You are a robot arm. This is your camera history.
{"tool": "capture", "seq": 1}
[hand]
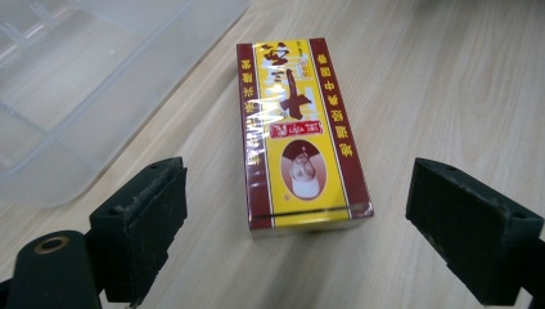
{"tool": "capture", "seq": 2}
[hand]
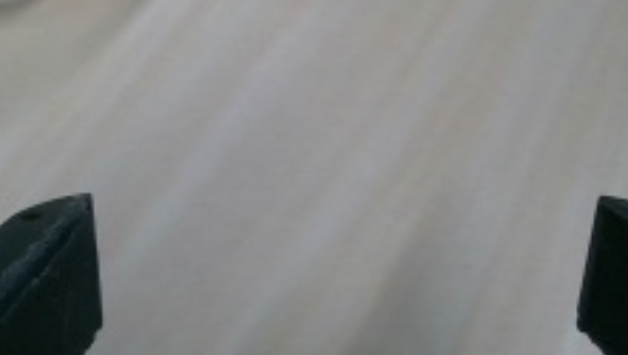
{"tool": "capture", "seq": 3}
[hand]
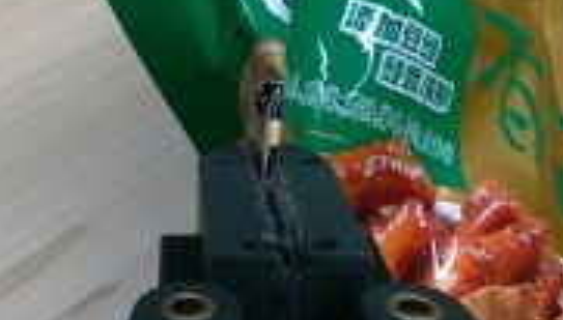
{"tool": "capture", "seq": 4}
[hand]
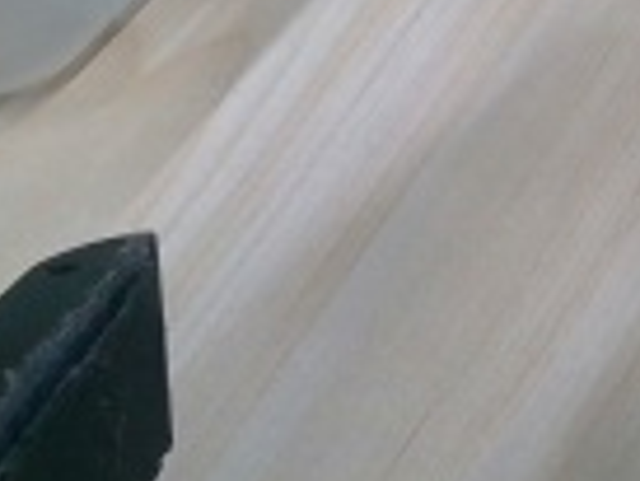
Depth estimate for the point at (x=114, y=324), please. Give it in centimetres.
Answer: 8
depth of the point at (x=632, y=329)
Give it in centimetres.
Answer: 17
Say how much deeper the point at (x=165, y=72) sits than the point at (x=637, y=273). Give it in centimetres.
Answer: 3
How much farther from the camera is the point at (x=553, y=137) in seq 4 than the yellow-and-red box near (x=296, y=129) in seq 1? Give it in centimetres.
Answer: 4
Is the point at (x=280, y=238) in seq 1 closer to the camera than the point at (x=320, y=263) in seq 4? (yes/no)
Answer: Yes
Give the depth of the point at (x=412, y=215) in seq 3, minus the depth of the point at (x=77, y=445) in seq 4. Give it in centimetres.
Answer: 4
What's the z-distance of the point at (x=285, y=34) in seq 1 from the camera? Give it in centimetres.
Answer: 22
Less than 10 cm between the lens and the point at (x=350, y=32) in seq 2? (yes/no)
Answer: No
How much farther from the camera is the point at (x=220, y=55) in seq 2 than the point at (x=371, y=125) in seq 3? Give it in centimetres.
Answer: 4
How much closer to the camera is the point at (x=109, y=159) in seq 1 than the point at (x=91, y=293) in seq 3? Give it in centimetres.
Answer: 6
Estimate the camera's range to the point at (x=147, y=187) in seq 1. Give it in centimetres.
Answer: 7
